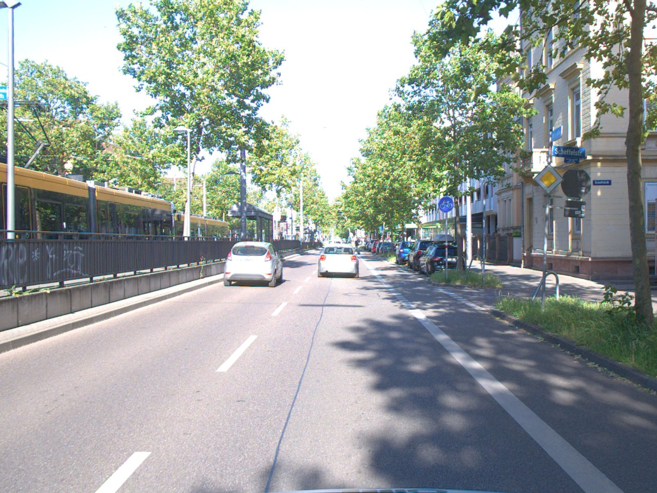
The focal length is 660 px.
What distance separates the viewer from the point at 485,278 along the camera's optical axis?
79.3ft

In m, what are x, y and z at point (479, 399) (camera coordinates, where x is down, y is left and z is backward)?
(1.48, -1.54, -6.70)

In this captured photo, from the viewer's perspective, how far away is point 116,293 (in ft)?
48.1

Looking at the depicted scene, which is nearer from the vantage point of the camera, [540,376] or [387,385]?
[387,385]

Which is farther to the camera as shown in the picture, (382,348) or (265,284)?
(265,284)

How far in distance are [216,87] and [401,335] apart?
50.5 ft

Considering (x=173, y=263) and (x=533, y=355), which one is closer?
(x=533, y=355)

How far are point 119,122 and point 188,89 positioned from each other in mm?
43251

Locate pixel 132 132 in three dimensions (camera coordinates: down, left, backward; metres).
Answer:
(-9.35, 16.81, -57.73)

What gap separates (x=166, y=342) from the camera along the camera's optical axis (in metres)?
10.0

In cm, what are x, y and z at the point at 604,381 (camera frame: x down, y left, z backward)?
(148, -316, -746)

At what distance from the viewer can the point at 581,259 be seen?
2682 cm

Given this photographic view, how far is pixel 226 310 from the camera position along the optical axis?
14252mm

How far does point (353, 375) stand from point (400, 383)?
676 millimetres

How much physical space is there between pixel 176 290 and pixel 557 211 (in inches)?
750

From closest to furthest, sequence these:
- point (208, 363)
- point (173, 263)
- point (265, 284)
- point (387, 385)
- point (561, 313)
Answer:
point (387, 385) < point (208, 363) < point (561, 313) < point (173, 263) < point (265, 284)

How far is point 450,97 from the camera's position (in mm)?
23674

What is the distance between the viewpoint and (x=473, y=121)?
979 inches

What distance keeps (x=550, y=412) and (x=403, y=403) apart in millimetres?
1388

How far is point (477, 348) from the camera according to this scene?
972 cm

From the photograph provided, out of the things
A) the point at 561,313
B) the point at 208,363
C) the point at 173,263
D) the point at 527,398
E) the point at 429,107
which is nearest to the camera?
the point at 527,398

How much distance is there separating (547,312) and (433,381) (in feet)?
18.0

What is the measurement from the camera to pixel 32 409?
6.13 metres
